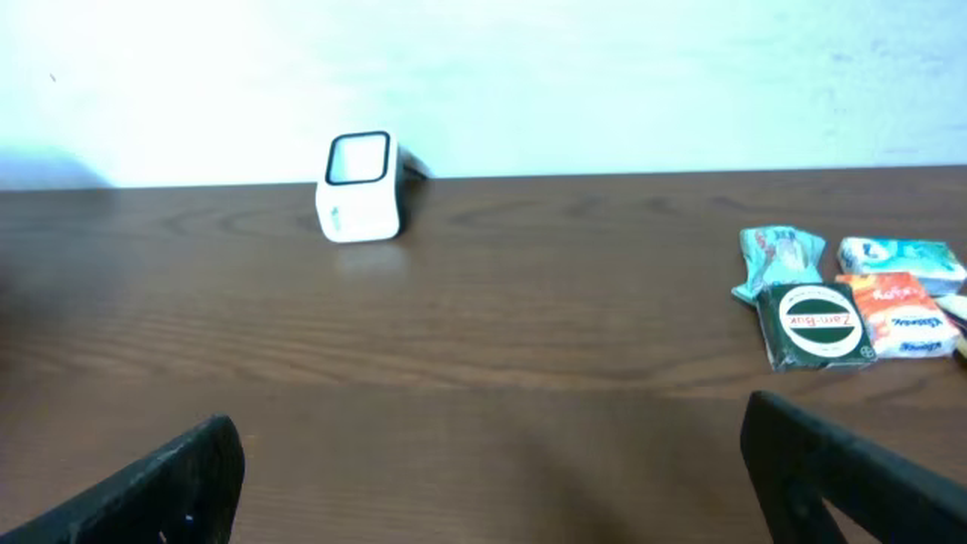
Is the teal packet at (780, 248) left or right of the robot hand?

For the teal packet at (780, 248), it's right.

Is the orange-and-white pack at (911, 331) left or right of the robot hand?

For the orange-and-white pack at (911, 331), it's right.

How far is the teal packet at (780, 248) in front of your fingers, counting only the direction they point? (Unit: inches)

The teal packet at (780, 248) is 13.0in ahead.

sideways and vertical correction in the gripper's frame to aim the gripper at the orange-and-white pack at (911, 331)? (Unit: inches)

It's 12.3in right and 4.5in down in the gripper's frame.

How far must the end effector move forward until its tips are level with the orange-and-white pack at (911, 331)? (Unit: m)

0.232m.

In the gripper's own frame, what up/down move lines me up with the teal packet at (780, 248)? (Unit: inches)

The up/down offset of the teal packet at (780, 248) from the tool axis, in the end effector's frame, is 3.6in down.

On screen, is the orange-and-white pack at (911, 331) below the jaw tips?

No.

